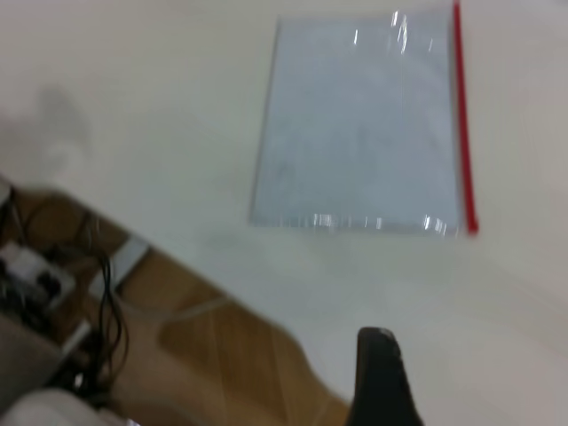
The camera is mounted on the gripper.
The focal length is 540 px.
Query: Give the pixel coordinates of a wooden floor. It may not be in the frame, in which case answer not visible.
Result: (223,346)
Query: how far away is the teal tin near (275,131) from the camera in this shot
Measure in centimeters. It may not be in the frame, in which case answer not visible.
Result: not visible
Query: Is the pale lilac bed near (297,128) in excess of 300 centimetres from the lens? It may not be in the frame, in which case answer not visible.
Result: not visible
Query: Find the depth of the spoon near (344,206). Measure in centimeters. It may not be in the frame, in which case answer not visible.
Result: not visible
